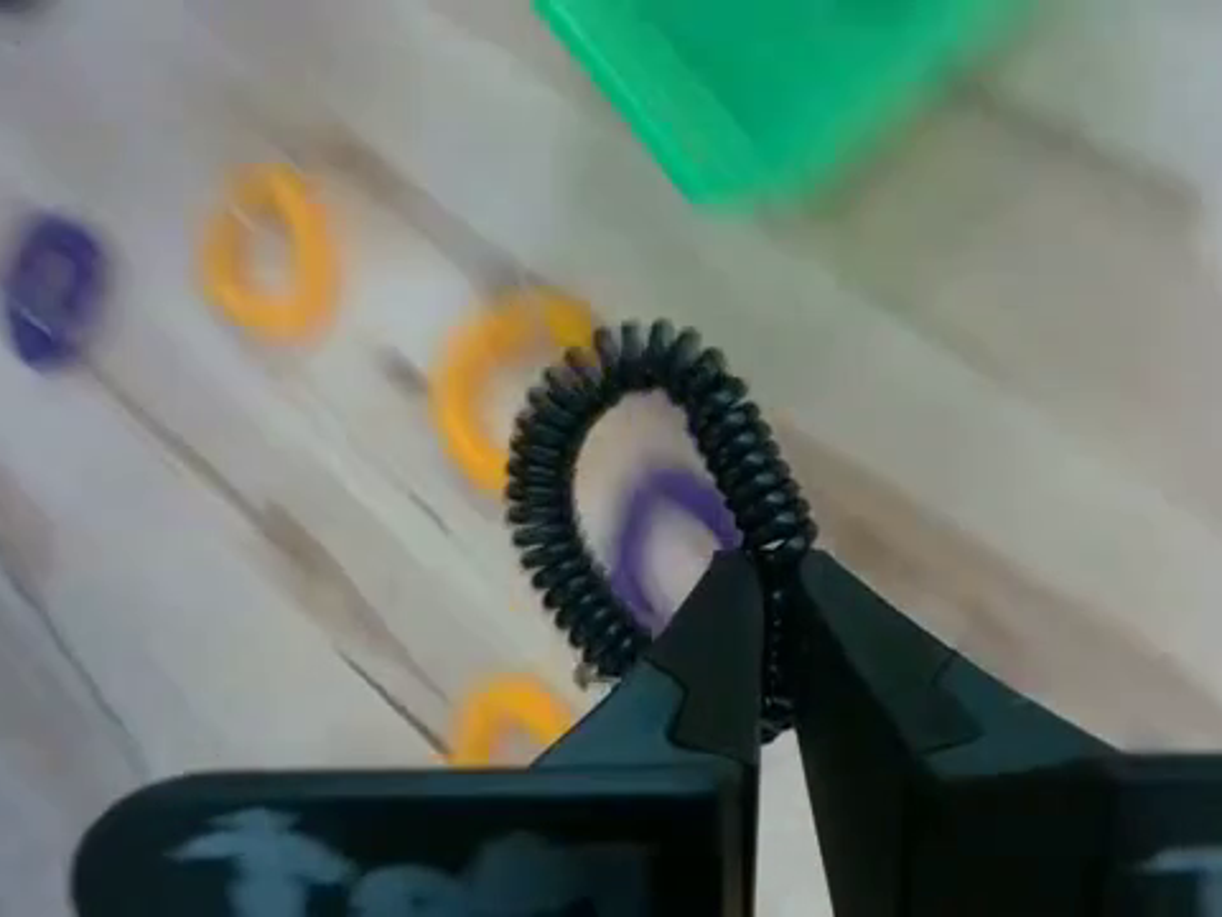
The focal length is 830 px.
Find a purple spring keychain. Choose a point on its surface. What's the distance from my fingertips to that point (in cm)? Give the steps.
Where the fingertips would meet: at (789, 596), depth ≈ 10.9 cm
Purple spring keychain: at (54, 284), depth ≈ 29.3 cm
Forward = object depth - fingertip depth = 29.3 - 10.9 = 18.4 cm
Right of the fingertips ≈ -24.4 cm
Down from the fingertips ≈ -8.0 cm
Straight-line distance = √(forward² + right² + down²) = √(18.4² + (-24.4)² + (-8.0)²) = 31.6 cm
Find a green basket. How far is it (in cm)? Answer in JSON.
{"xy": [754, 87], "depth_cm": 21.0}
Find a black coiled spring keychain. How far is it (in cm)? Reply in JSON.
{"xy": [653, 360], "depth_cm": 12.0}
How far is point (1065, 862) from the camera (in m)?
0.041
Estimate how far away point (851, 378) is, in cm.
20.7
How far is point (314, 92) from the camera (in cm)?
25.9
